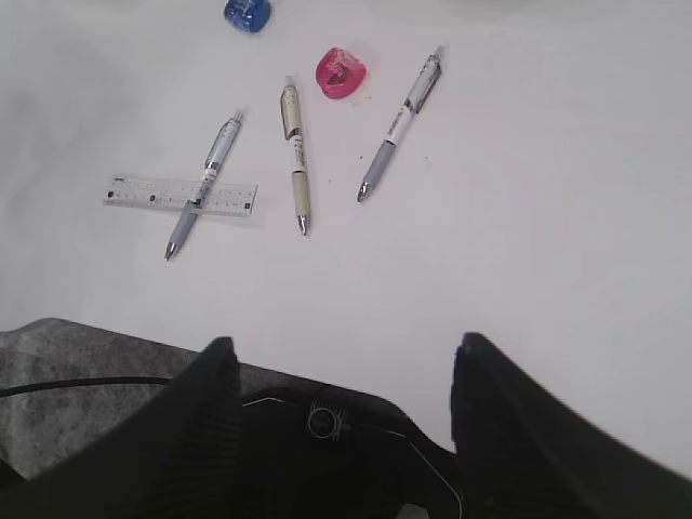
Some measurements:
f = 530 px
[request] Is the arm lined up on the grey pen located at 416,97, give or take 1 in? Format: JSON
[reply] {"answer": false}
